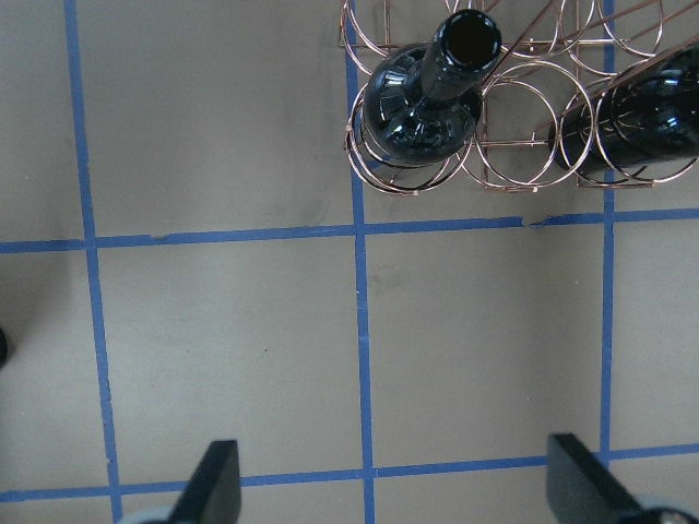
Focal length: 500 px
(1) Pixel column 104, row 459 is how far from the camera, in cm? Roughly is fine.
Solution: Roughly 48 cm
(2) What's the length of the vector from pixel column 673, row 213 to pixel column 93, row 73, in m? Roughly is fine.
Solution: Roughly 0.55 m
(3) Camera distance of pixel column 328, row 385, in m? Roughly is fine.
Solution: Roughly 0.48 m
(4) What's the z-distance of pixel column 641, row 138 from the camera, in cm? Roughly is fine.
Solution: Roughly 32 cm
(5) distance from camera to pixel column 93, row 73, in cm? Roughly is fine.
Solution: Roughly 44 cm
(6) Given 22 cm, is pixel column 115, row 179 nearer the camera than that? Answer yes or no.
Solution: No
